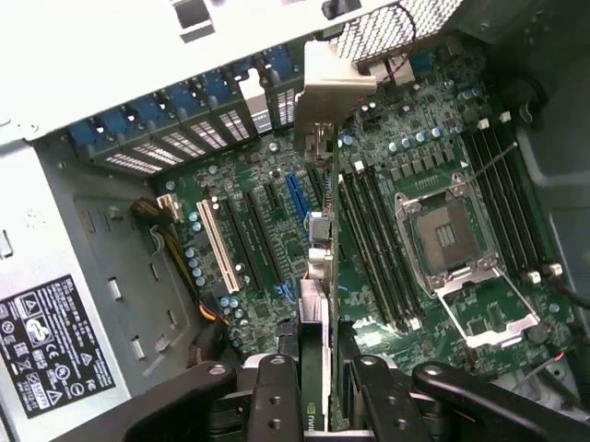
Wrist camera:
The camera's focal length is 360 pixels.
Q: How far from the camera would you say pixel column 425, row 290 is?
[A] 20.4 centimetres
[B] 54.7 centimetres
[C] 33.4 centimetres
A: C
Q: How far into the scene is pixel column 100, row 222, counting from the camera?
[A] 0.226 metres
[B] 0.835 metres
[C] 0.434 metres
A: A
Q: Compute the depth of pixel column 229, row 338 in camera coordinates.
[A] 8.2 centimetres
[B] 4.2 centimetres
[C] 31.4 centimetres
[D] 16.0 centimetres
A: C
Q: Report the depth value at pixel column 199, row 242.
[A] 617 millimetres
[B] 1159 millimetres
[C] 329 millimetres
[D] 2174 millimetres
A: C
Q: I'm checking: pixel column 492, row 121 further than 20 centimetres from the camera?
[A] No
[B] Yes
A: B
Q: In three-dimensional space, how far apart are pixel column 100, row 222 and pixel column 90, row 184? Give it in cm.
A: 2.6 centimetres
